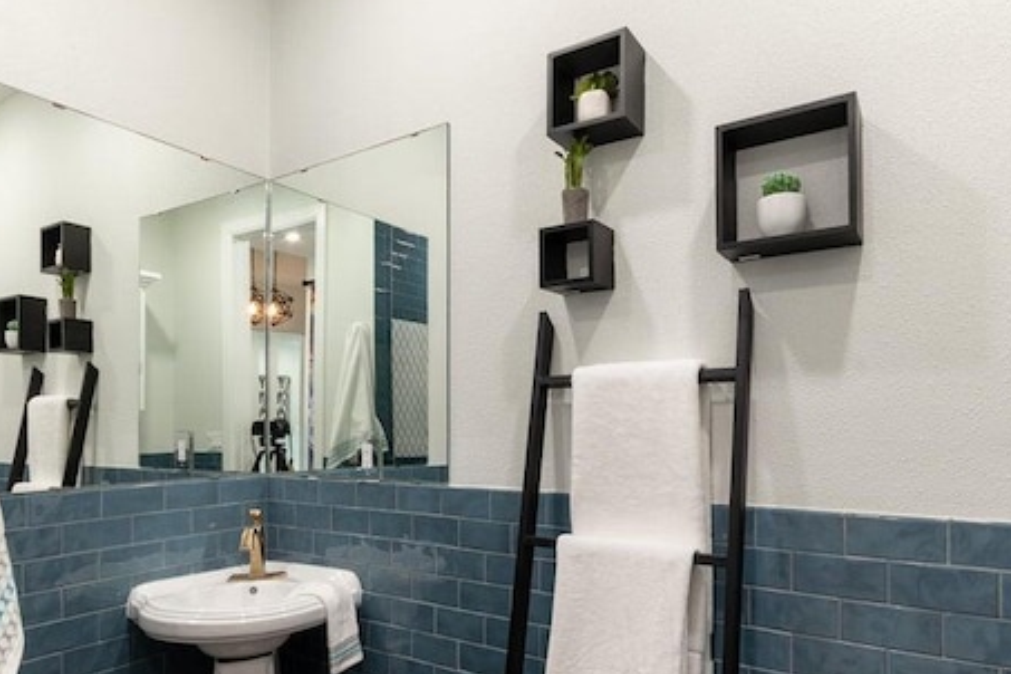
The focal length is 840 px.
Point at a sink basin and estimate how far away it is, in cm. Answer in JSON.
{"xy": [235, 608], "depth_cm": 217.6}
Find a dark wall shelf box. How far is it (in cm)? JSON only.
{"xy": [804, 157], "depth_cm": 171.2}
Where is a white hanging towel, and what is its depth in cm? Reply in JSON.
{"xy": [650, 485], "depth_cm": 174.6}
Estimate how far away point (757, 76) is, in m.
1.747
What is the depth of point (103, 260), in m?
2.224
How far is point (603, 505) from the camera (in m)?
1.805
